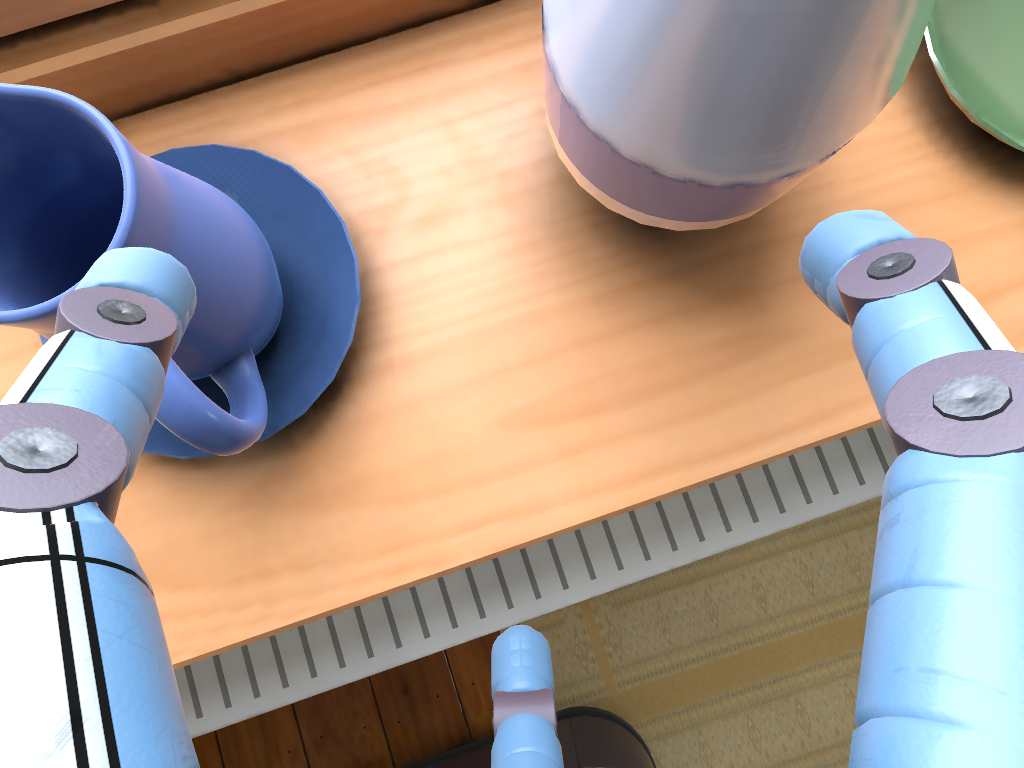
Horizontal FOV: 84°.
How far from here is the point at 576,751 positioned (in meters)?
0.754

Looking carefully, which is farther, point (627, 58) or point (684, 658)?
point (684, 658)

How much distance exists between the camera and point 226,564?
230mm

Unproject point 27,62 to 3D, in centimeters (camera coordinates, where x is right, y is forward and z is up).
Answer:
(-19.1, 22.2, 12.7)

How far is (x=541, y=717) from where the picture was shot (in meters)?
0.145

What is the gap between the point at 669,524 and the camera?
0.392 metres

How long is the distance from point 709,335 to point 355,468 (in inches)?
6.30

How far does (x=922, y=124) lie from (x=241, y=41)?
0.988 ft

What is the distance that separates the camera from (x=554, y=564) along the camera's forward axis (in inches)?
15.33

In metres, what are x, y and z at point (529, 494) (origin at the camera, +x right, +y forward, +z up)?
(0.007, 0.233, -0.046)

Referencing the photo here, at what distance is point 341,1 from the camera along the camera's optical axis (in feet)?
0.779

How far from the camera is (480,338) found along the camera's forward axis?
0.793 feet

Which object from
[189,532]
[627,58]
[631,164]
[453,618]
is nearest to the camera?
[627,58]

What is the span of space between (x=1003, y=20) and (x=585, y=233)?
0.215 m

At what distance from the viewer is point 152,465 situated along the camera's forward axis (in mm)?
236

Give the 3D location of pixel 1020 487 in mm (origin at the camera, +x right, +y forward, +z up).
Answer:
(51, 56, -10)

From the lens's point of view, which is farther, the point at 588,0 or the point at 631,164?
the point at 631,164

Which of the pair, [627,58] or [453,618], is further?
[453,618]

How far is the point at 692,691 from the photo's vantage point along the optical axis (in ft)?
3.063

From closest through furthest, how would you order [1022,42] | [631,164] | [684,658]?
[631,164], [1022,42], [684,658]

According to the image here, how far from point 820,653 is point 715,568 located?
21.7 cm

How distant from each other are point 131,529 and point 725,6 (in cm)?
27.1

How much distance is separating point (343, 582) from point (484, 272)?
14.2cm
